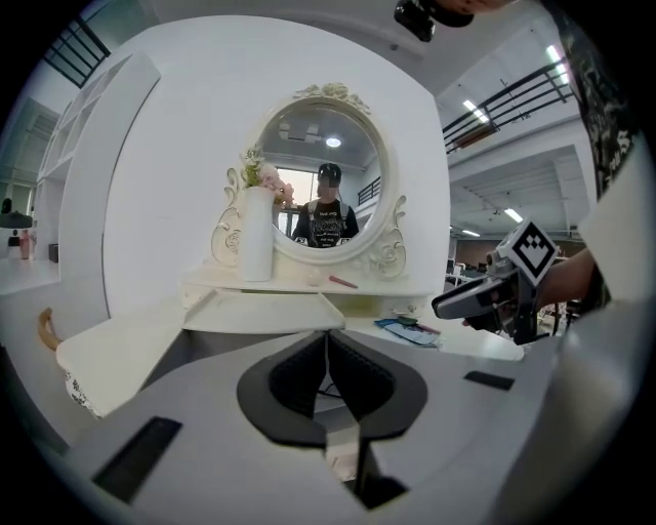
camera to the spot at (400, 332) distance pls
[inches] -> about 12.9 inches
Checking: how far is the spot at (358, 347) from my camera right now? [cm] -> about 7.9 centimeters
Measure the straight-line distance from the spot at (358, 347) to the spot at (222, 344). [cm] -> about 21.9 centimeters
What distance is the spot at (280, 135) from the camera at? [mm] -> about 447 millimeters
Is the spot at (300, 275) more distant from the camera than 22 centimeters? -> yes
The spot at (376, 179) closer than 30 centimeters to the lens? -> no
